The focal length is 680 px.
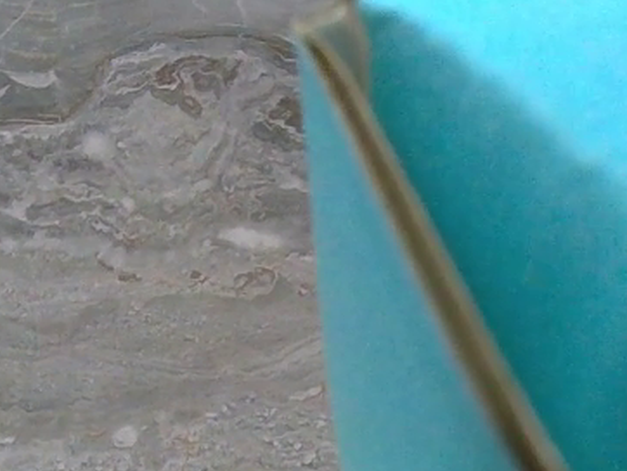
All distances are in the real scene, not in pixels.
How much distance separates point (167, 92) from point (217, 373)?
0.183 meters

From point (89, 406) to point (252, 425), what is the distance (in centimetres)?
7.6

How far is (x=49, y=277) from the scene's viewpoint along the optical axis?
35.5cm

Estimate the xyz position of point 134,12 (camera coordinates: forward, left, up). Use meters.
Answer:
(0.459, 0.113, 0.140)

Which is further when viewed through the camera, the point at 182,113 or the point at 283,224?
the point at 182,113

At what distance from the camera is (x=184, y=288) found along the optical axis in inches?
13.56

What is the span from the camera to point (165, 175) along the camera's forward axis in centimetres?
38.4

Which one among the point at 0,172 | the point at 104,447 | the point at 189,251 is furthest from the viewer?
the point at 0,172

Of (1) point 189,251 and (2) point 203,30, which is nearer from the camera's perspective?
(1) point 189,251

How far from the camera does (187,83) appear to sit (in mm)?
421

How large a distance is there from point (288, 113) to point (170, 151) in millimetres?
70

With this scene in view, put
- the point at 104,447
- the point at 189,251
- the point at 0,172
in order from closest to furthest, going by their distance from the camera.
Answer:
the point at 104,447, the point at 189,251, the point at 0,172

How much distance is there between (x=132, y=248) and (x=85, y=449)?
105 millimetres

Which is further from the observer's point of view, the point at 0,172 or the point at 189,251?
the point at 0,172

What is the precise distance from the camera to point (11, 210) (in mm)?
380

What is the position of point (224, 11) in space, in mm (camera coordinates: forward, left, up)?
(454, 56, 142)

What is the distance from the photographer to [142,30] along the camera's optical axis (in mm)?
449

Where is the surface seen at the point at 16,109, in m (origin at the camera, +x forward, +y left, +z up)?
(0.420, 0.171, 0.072)

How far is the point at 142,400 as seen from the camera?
314 mm

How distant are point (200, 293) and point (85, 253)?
66 millimetres

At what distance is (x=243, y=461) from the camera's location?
29.4 centimetres

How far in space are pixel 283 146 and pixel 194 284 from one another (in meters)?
0.096

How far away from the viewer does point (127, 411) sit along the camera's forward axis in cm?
31.2
